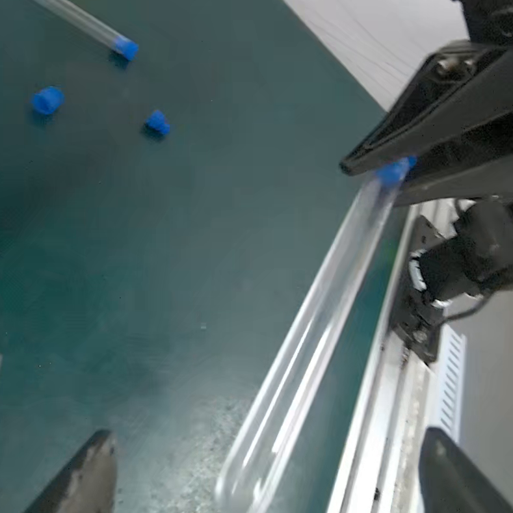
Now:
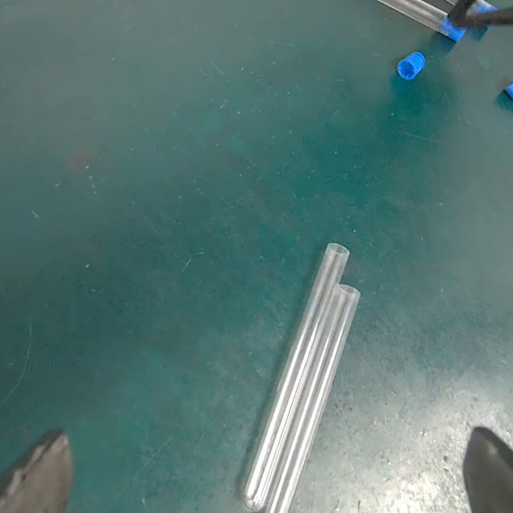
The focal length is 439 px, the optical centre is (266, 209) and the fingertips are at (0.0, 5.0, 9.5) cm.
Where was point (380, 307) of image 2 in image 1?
[32, 362]
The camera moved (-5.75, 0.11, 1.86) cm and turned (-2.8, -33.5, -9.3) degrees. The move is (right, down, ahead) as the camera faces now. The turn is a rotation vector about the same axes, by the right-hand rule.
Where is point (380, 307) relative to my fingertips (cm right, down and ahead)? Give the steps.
Match in image 1: (32, 362)
Lens distortion: small
Without the rotation = (32, 362) rotated by (2.8, 33.5, 9.3) degrees = (291, 306)
Shift in x = 291 - 380 = -89 px
Pixels from centre = 291 - 266 = 25 px
Depth = (focal length × move right - pixels from centre × move ahead) / shift = (439 × (-5.75) - 25 × 1.86) / (-89) = (-2524.25 - 46.5) / (-89) = -2570.75 / (-89) = 28.9 cm
Right of the camera ≈ 7.5 cm
Down from the camera ≈ 6.1 cm
Offset = (right, down, depth) - fingertips = (7.5, 6.1, 28.9) - (0.0, 5.0, 9.5) = (7.5, 1.1, 19.4) cm
Between the fingers? no
